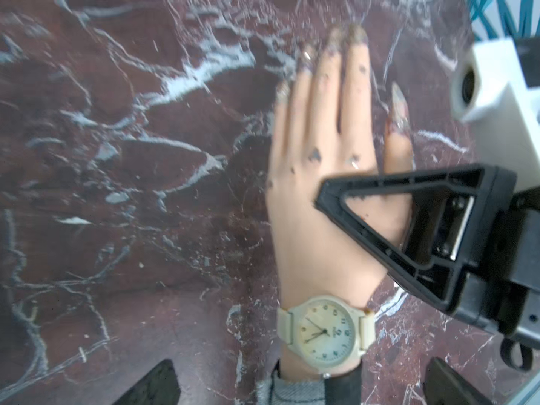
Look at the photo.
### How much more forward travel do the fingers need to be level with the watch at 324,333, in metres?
0.035 metres

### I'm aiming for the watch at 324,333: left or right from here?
right

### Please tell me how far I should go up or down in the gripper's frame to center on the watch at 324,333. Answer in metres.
0.021 metres down

